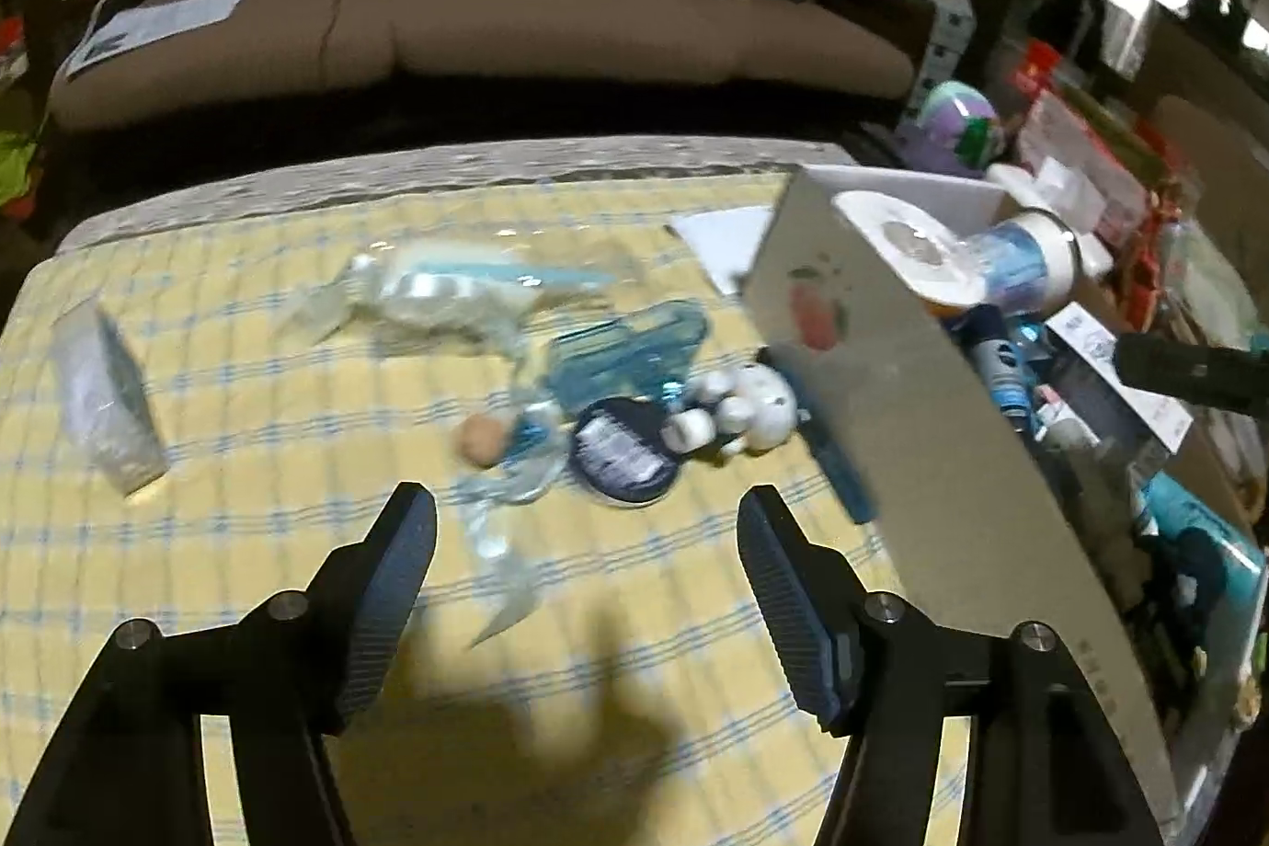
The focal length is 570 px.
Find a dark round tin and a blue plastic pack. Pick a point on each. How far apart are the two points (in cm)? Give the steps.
Dark round tin: pixel (623, 454), depth: about 26.1 cm
Blue plastic pack: pixel (636, 355), depth: about 28.0 cm
Gap across the image: about 4.7 cm
Depth gap = 28.0 - 26.1 = 1.9 cm
Total distance = sqrt(gap across the image^2 + depth gap^2) = sqrt(4.7^2 + 1.9^2) = 5.1 cm
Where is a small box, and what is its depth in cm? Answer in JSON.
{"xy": [108, 401], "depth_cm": 18.1}
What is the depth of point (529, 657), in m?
0.200
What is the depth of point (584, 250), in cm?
37.0
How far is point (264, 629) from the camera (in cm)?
6.6
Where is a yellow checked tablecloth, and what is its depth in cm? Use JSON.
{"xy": [214, 569], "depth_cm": 19.3}
